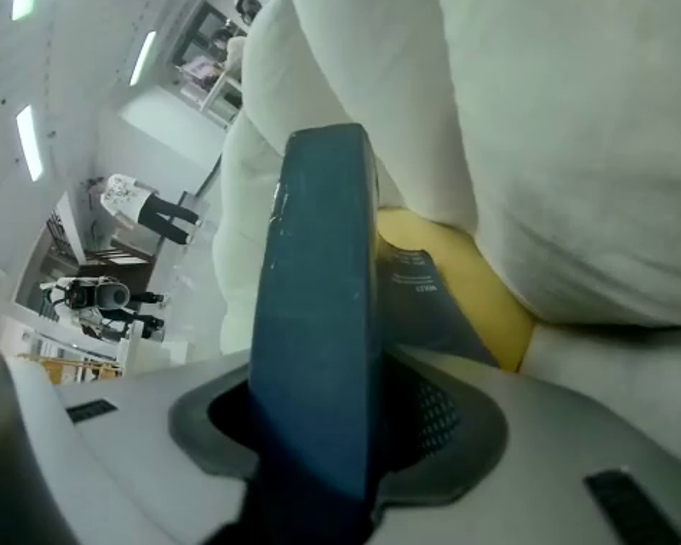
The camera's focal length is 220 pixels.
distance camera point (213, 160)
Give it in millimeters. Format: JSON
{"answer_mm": 4091}

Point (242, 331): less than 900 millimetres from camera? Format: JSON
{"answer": true}

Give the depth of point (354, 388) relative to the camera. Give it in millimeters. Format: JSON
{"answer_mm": 69}

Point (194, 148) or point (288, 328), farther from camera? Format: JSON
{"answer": "point (194, 148)"}

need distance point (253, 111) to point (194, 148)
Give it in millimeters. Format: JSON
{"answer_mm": 5164}

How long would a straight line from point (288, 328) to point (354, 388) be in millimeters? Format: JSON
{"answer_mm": 30}

